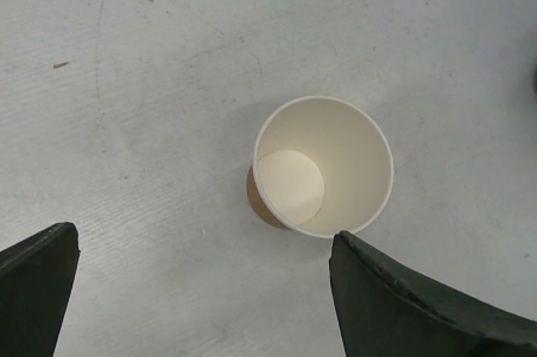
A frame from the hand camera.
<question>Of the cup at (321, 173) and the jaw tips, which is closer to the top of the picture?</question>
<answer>the cup at (321, 173)</answer>
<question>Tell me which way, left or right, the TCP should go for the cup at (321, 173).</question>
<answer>right</answer>
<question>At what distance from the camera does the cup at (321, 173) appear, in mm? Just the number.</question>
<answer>372</answer>
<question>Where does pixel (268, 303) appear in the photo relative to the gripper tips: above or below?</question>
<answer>below</answer>
